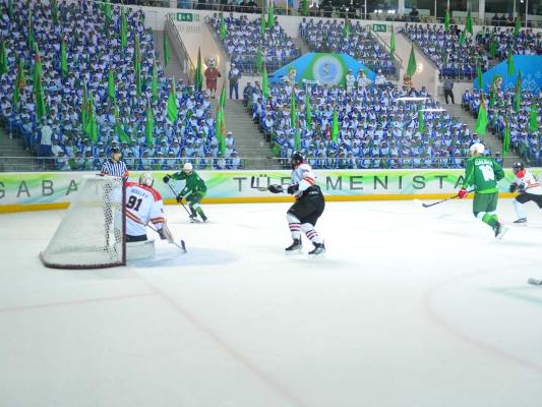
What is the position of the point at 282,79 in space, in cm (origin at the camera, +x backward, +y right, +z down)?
(-2341, 43, -480)

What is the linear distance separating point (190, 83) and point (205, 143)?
606 centimetres

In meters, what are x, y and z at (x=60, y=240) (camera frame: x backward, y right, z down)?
(-7.23, -2.54, 0.45)

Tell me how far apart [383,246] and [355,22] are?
871 inches

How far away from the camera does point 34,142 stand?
15.2m

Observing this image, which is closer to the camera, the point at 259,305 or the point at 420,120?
the point at 259,305

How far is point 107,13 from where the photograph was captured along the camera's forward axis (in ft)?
72.0

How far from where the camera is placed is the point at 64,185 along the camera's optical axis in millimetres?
14691

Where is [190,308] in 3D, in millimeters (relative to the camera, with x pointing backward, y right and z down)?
(-5062, -676, 885)

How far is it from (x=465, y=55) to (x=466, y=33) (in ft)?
6.67

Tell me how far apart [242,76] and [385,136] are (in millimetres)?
6853

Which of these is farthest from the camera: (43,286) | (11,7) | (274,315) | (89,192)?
(11,7)

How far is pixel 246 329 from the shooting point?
14.6 ft

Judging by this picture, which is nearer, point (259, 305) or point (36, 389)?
point (36, 389)

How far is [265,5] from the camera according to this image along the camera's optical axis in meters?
27.9

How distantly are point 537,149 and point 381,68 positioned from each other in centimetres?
816

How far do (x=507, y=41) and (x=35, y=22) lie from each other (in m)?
22.3

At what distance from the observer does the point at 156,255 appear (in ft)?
25.7

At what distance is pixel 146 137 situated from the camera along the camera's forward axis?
16.9 m

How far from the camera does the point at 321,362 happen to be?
3731 millimetres

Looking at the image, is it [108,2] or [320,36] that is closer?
[108,2]

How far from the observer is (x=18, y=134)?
1589cm

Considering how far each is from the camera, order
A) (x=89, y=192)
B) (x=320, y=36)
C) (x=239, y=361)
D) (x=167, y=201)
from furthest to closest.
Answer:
1. (x=320, y=36)
2. (x=167, y=201)
3. (x=89, y=192)
4. (x=239, y=361)
